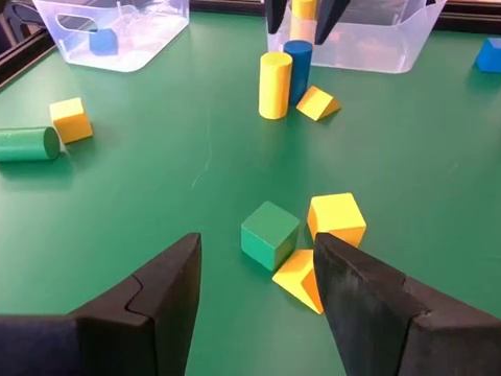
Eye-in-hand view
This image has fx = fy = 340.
### Is the arm lined up on the green cube seen at [269, 234], give or take 2.1 centimeters?
No.

### Is my hand nearer to the upright yellow cylinder block seen at [275, 85] or to the yellow cube seen at [336, 218]?
The yellow cube.

### Give the vertical distance between the gripper's pointing direction and the small yellow wedge block seen at [316, 102] in the hand-mounted camera view. (Unit: cm) A rough figure will do.
Up: 2 centimeters.

### How far off is the upright blue cylinder block seen at [297, 64] from the hand's fingertips? (Unit: cm) A rough figure will do.
27 centimeters.

